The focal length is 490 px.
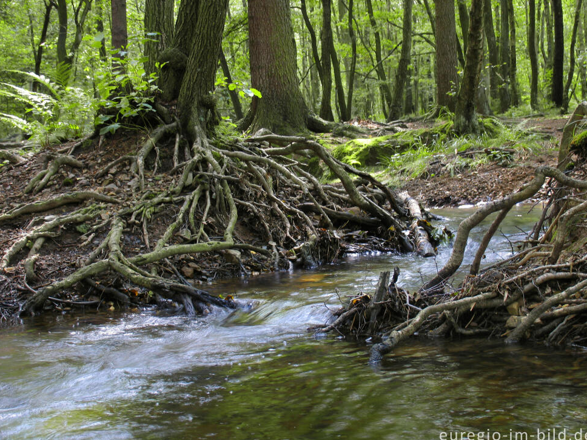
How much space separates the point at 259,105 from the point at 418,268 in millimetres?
6867

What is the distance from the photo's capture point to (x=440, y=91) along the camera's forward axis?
15259 millimetres

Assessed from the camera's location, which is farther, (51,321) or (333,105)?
(333,105)

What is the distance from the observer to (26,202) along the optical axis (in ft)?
20.4

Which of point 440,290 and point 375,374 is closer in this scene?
point 375,374

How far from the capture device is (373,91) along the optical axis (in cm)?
3399

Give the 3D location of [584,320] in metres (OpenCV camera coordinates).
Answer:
(1.77, 0.61, 2.98)

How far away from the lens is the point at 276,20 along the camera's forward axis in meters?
11.4

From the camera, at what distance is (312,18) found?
80.4ft

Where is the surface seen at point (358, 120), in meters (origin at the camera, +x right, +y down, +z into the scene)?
(2.14, -3.29, 16.14)

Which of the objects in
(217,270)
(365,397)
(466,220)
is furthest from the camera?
(217,270)

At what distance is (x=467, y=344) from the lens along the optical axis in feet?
10.6

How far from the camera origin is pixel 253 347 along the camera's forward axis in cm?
368

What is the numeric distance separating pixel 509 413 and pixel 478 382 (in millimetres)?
364

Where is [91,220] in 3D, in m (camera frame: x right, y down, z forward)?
(-2.46, 0.01, 5.92)

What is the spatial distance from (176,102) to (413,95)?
3364cm

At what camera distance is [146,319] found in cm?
447

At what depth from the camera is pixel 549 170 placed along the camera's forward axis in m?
3.32

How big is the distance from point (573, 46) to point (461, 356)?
2118 centimetres

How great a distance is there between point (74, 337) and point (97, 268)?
3.08 ft

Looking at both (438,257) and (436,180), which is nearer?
(438,257)

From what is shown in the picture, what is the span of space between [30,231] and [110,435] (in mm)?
3889

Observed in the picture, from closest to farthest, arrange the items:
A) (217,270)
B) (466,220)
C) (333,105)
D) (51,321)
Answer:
1. (466,220)
2. (51,321)
3. (217,270)
4. (333,105)
